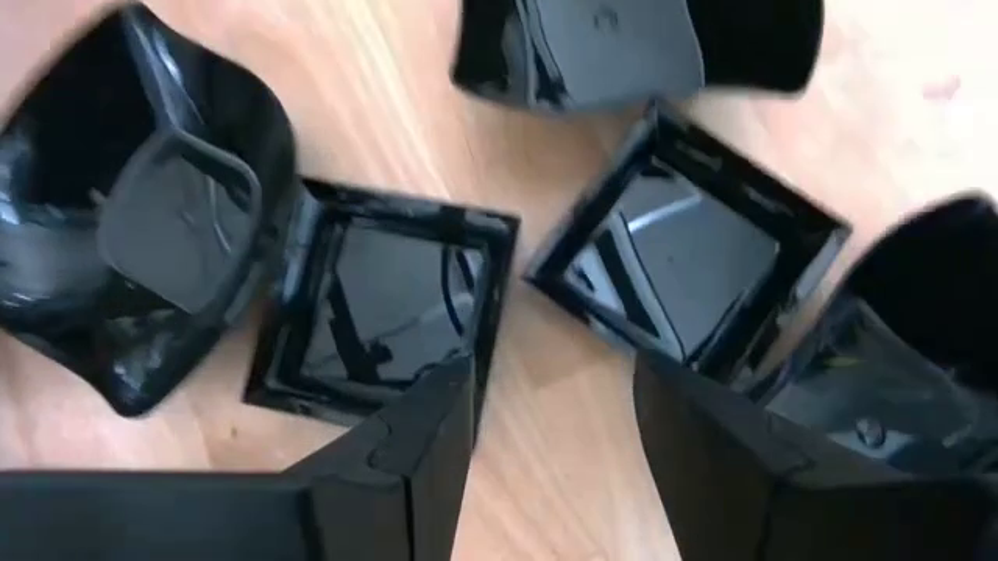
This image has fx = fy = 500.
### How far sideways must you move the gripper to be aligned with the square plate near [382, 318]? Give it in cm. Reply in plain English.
Lining my fingers up with the square plate near [382, 318] takes a sideways move of 4.5 centimeters to the left.

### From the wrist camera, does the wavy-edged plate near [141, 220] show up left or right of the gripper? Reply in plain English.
The wavy-edged plate near [141, 220] is positioned to the gripper's left.

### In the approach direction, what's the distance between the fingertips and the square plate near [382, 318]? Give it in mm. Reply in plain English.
The along-axis distance from the fingertips to the square plate near [382, 318] works out to 36 millimeters.

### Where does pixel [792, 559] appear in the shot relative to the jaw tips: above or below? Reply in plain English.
In the shot, pixel [792, 559] is below the jaw tips.

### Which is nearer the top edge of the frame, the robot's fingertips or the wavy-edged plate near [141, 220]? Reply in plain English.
The wavy-edged plate near [141, 220] is closer to the top edge than the robot's fingertips.

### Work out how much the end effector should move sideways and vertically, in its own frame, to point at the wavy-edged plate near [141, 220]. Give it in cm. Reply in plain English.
To center the wavy-edged plate near [141, 220] on the tool axis, the gripper moves 10.2 centimeters to the left and 2.6 centimeters up.

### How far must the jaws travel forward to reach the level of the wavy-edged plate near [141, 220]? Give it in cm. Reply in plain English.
The forward offset of the wavy-edged plate near [141, 220] from the gripper's fingertips along the gripper's axis is 2.8 centimeters.

